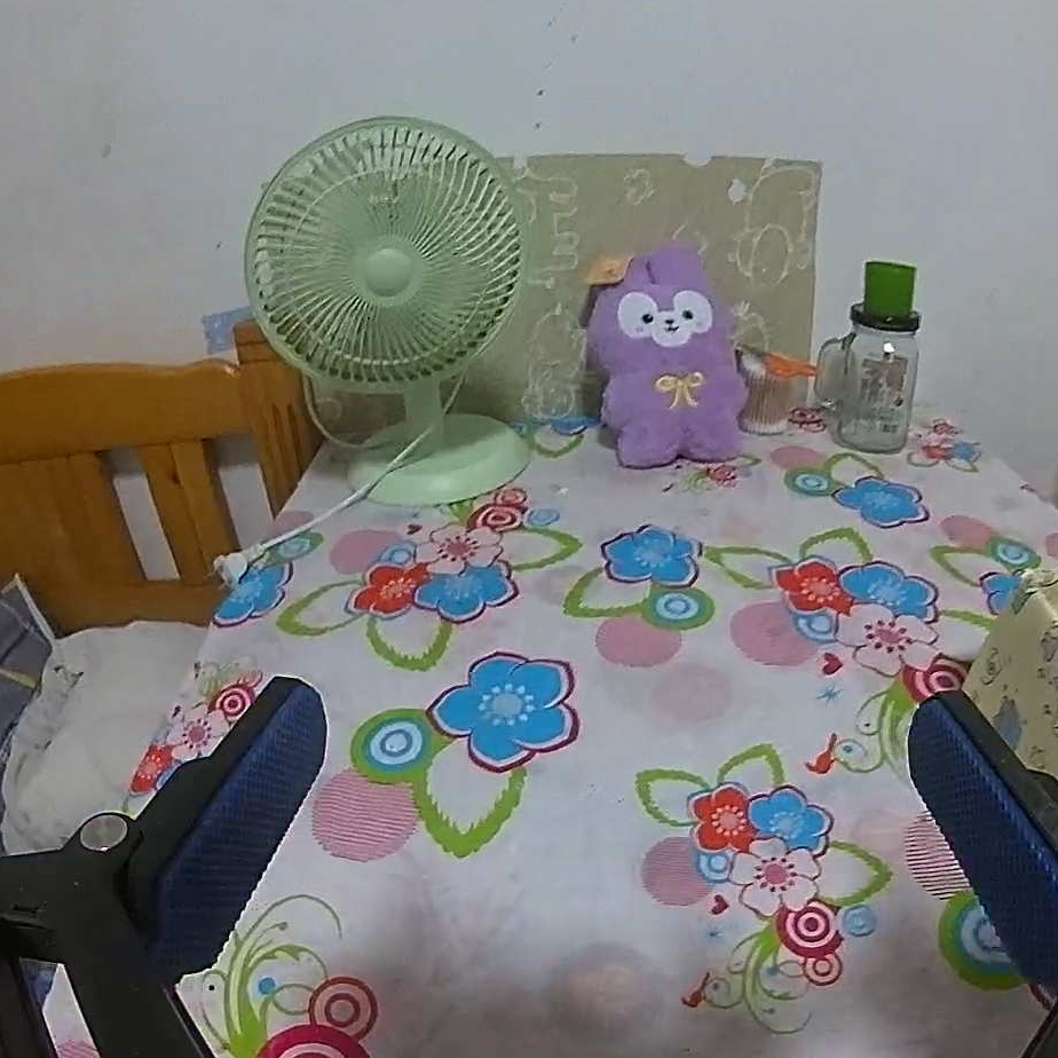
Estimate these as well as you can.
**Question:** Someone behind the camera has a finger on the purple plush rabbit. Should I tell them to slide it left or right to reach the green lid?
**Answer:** right

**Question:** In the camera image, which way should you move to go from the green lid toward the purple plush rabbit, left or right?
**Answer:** left

